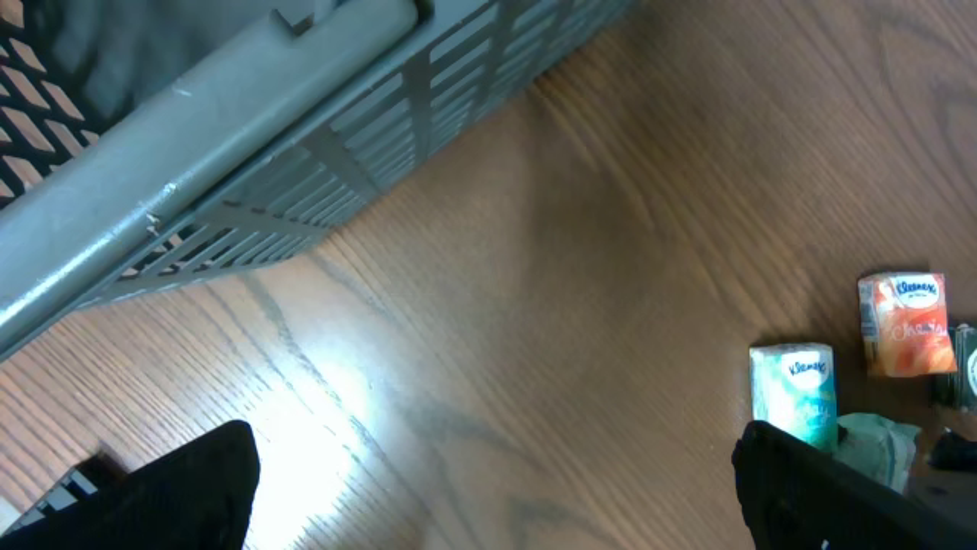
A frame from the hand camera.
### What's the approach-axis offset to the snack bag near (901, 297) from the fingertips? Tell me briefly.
Roughly 24.2 cm.

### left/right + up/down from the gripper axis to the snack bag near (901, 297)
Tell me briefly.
Move the gripper 29.6 cm right and 9.7 cm down.

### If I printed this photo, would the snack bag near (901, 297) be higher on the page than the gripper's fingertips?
Yes.

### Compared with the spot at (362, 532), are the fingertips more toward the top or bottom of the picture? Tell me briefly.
The fingertips are closer to the top edge than the spot at (362, 532).

